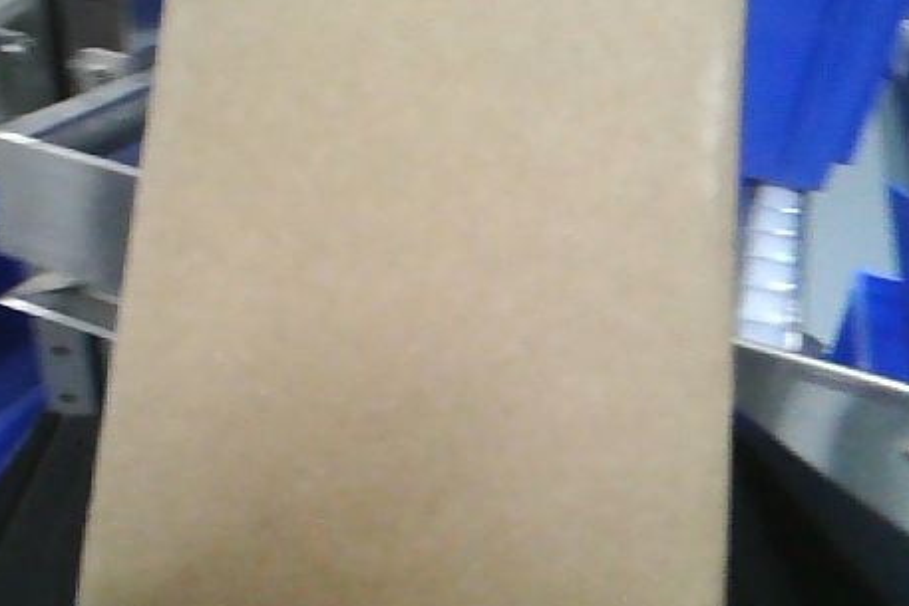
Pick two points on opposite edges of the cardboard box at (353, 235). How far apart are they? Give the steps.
Real span ≈ 4.9 cm
Edge pixels: (132, 226), (734, 252)
Apparent span = √((734 - 132)² + (252 - 226)²) = 603 px
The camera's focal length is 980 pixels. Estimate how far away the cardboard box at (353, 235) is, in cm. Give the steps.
Distance from the camera = focal length × real span / apparent span = 980 × 4.9 / 603 = 8.0 cm
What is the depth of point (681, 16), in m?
0.081
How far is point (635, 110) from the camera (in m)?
0.080
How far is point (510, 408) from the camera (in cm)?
7.8
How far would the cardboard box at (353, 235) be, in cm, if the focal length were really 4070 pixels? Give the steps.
Distance from the camera = focal length × real span / apparent span = 4070 × 4.9 / 603 = 33.1 cm
